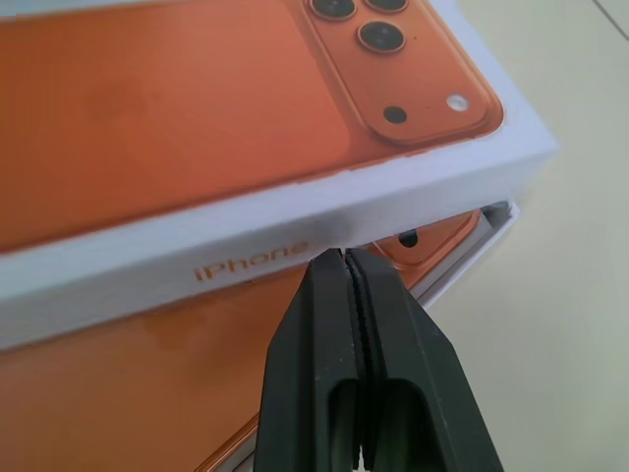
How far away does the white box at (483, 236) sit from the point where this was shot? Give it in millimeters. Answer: 138 millimeters
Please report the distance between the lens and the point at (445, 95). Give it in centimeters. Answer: 11.3 centimeters
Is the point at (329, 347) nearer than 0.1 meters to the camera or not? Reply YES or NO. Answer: YES
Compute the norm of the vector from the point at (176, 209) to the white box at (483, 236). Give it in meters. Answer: 0.105 meters
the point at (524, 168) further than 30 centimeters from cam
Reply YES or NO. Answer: NO
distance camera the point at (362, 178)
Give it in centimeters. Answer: 9.5 centimeters
